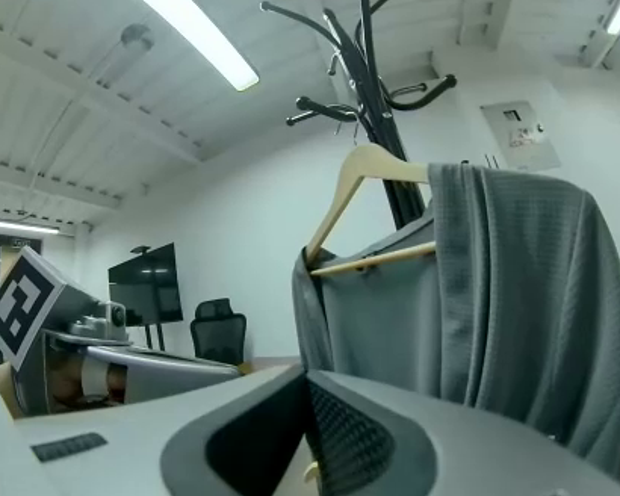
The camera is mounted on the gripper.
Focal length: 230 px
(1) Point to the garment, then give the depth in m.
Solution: (496, 295), 0.14 meters
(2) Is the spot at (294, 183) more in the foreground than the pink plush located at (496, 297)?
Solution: Not found
